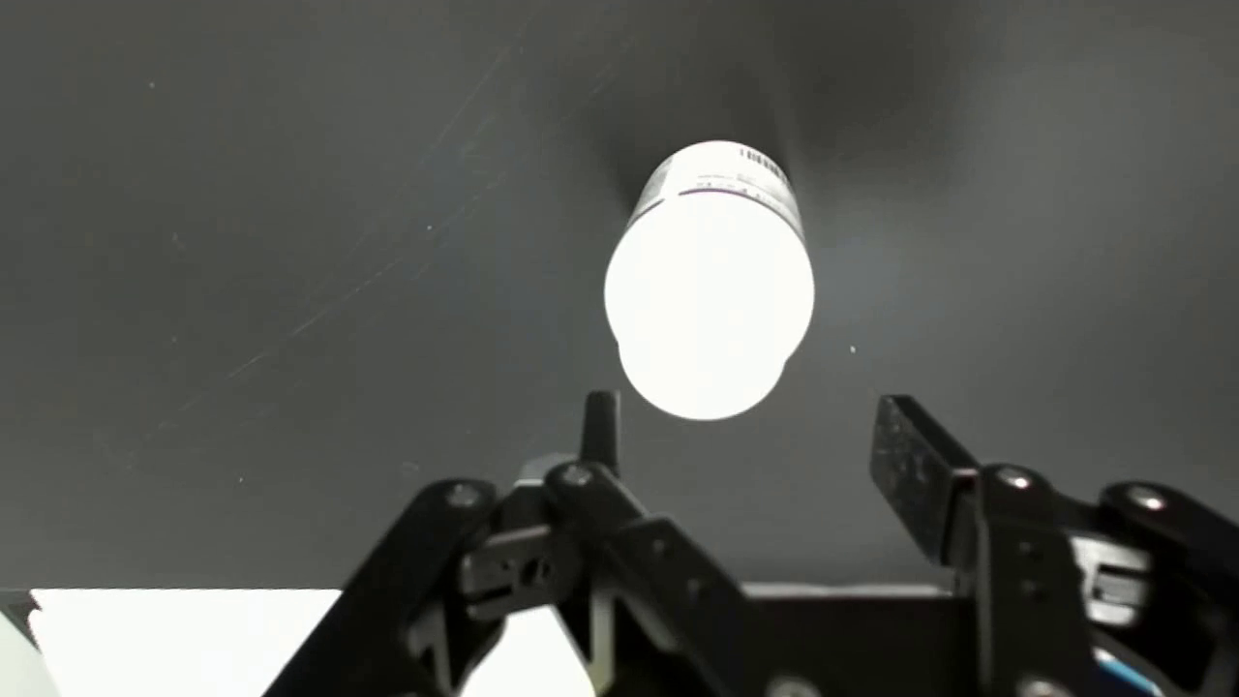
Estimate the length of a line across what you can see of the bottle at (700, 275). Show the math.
Actual span ≈ 5.3 cm
Endpoints: (621, 239), (808, 326)
Span in the image = √((808 - 621)² + (326 - 239)²) = 206 px
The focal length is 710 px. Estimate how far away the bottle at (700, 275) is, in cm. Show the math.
Distance = focal length × actual span / span in the image = 710 × 5.3 / 206 = 18.3 cm
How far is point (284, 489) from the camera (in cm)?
35.2
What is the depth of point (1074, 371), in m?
0.26
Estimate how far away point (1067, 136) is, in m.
0.23
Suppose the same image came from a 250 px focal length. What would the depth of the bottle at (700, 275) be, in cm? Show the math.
Distance = focal length × actual span / span in the image = 250 × 5.3 / 206 = 6.4 cm
